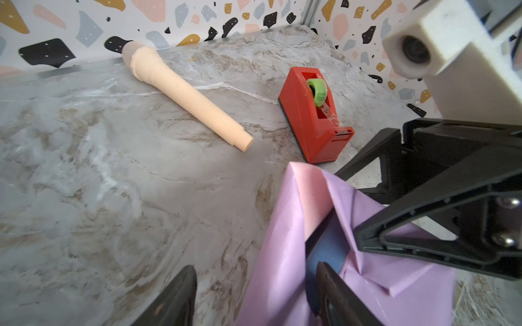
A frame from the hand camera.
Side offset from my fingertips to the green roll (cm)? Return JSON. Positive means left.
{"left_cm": -9.6}
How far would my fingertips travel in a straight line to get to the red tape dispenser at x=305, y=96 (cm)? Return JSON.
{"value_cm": 26.7}
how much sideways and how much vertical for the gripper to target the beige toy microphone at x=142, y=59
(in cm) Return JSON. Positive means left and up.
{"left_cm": 16.5, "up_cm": 10.7}
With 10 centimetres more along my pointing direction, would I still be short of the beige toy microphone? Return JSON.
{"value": true}
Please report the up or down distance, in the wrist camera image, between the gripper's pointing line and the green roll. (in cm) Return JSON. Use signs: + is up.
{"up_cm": 7.7}
